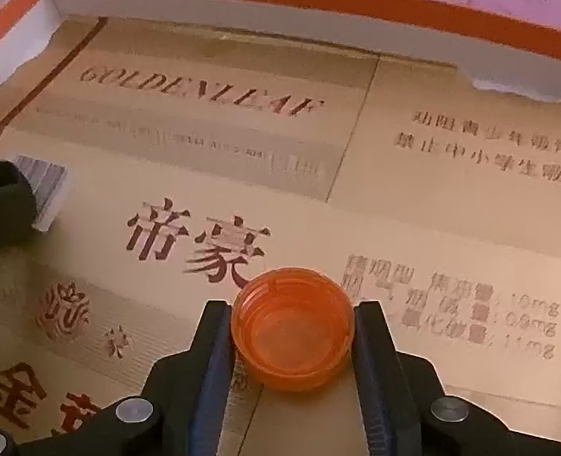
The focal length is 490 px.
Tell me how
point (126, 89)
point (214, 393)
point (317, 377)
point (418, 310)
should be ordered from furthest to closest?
point (126, 89) → point (418, 310) → point (317, 377) → point (214, 393)

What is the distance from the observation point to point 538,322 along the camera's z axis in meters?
0.13

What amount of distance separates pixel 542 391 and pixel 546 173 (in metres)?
0.08

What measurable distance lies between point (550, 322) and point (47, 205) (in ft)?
0.57

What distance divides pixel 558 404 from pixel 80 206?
0.17 meters

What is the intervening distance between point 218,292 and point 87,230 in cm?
5.3

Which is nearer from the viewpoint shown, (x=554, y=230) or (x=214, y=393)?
(x=214, y=393)

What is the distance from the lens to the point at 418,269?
0.14 metres

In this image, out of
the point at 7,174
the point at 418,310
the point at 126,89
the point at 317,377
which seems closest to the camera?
the point at 317,377

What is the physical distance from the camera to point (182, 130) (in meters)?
0.18

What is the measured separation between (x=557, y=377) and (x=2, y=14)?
281 millimetres

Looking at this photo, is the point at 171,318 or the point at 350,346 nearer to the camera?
the point at 350,346

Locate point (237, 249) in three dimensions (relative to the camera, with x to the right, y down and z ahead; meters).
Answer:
(-0.013, 0.007, 0.153)

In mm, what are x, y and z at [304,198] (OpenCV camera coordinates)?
(8, -9, 161)

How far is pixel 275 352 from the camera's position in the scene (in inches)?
4.56

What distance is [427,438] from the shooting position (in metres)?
0.07

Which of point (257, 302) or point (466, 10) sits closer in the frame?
point (257, 302)

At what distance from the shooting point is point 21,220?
0.15 m

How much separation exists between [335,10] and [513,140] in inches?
3.55

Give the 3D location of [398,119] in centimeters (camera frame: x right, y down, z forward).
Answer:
(4.4, -4.1, 17.9)

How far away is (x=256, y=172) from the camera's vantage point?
0.553 feet

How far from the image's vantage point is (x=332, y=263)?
0.15m

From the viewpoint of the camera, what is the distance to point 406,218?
15.5 centimetres
